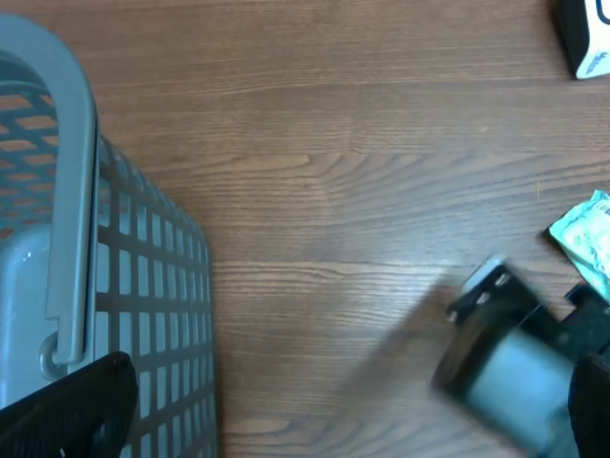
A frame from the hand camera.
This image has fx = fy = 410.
### fingertips to the grey basket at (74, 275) under 9 cm?
no

